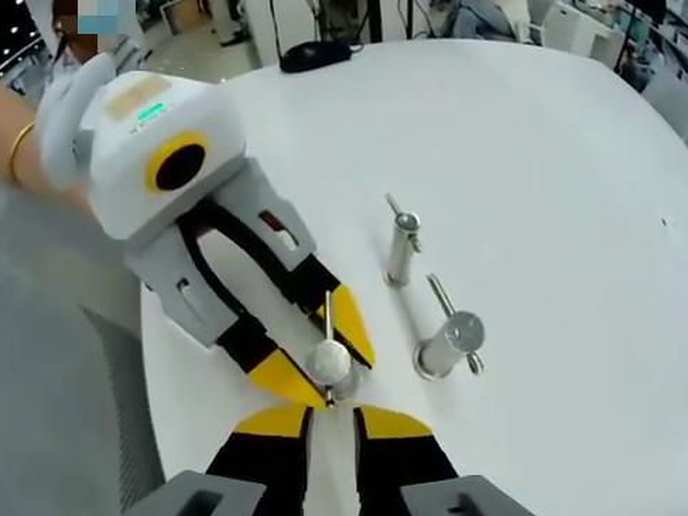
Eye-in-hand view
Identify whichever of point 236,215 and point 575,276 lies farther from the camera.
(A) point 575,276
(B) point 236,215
A

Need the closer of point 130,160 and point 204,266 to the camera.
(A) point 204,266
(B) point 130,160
B

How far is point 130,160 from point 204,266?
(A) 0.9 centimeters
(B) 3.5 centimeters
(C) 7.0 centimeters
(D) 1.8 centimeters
C

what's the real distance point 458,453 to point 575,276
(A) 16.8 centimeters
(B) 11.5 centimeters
A

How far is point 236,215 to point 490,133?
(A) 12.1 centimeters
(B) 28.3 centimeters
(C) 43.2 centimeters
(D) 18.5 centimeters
B

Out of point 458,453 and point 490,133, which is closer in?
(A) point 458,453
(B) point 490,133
A

